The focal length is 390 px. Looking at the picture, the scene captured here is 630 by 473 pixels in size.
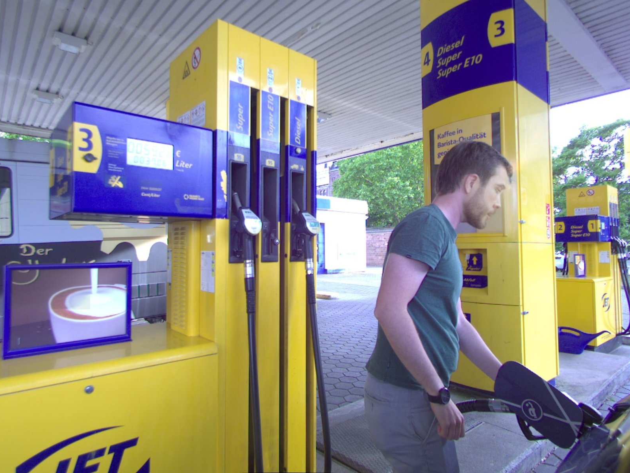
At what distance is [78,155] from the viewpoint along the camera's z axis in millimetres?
1290

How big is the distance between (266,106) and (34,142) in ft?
13.5

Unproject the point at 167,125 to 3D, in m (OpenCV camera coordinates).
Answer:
(-0.50, -0.36, 1.29)

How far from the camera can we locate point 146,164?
4.08 ft

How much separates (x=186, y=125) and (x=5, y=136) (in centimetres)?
432

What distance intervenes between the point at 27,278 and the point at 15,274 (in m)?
0.12

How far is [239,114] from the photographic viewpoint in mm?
1887

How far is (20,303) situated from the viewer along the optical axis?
4.18 metres

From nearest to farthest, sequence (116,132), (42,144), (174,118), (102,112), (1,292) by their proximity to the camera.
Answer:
(116,132) < (102,112) < (174,118) < (1,292) < (42,144)

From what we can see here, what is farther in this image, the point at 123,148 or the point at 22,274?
the point at 22,274

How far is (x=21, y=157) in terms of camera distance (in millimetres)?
4285

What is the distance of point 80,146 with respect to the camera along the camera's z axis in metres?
1.25

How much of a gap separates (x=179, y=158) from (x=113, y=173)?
0.80ft

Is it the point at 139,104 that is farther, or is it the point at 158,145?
the point at 158,145

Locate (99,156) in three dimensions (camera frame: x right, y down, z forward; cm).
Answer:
(-71, -26, 125)

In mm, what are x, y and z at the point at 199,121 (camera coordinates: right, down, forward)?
(-412, -395, 1373)

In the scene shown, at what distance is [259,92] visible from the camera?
4.58ft

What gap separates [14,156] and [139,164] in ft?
13.7

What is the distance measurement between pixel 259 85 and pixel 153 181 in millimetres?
505

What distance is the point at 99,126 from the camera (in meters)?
1.32

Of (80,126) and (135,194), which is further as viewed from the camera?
(135,194)

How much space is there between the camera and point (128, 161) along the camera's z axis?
1188mm

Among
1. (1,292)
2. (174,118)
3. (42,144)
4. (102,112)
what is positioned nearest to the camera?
(102,112)
